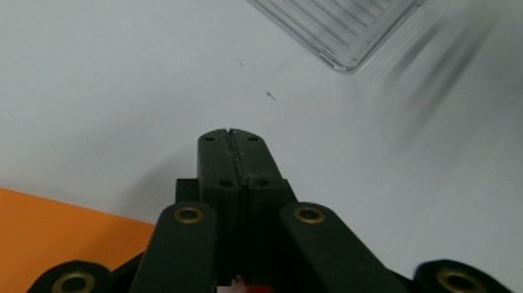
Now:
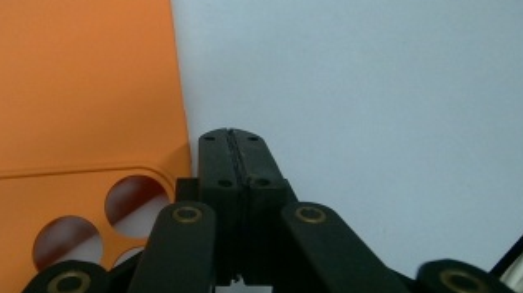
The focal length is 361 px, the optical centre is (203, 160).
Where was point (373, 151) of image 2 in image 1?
out of view
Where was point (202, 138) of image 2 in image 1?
on the gripper
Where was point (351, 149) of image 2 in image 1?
out of view
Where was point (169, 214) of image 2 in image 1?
on the gripper
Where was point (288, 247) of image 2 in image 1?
on the gripper
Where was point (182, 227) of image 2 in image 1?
on the gripper
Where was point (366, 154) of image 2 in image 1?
out of view
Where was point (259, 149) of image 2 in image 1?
on the gripper
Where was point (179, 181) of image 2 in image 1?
on the gripper
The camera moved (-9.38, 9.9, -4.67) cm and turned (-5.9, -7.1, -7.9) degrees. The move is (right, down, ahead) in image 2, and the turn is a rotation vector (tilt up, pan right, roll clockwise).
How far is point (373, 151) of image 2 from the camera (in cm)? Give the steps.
Match in image 1: out of view, so can't triangulate
Estimated depth ≈ 12.9 cm
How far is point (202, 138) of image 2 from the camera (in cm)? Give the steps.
Match in image 1: it moves with the camera, so can't triangulate
Estimated depth ≈ 10.4 cm
